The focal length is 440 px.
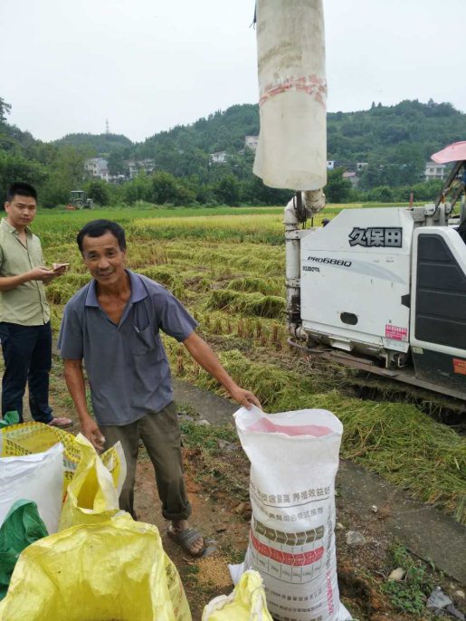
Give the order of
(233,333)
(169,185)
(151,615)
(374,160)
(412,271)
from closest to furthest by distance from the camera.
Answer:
1. (151,615)
2. (412,271)
3. (233,333)
4. (169,185)
5. (374,160)

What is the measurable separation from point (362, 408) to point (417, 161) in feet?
207

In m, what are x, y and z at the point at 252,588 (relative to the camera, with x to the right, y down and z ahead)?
(0.05, 0.65, 1.03)

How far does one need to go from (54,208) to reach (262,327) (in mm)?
44736

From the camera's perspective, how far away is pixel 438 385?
11.3 feet

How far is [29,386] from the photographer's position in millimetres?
3596

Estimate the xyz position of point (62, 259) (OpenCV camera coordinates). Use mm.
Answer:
(-5150, -1548, 13445)

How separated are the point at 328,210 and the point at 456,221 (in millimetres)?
26451

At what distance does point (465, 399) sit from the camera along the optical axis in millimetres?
3318

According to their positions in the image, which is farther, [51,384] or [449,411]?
[51,384]

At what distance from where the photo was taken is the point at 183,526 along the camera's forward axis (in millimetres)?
2299

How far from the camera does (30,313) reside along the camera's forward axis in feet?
10.4

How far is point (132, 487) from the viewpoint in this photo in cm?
206

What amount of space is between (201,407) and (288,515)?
2.67m

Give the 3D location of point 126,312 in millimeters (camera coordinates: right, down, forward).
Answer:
(-453, 10, 1884)

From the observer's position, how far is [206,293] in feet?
28.7

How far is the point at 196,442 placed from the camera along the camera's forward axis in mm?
3389

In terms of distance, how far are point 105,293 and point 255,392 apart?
2722 mm

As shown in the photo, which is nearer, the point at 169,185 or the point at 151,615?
the point at 151,615

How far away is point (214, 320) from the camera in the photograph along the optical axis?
677 centimetres

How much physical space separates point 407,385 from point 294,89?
113 inches

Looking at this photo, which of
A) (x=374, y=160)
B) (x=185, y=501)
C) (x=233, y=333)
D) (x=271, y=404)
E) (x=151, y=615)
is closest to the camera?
(x=151, y=615)
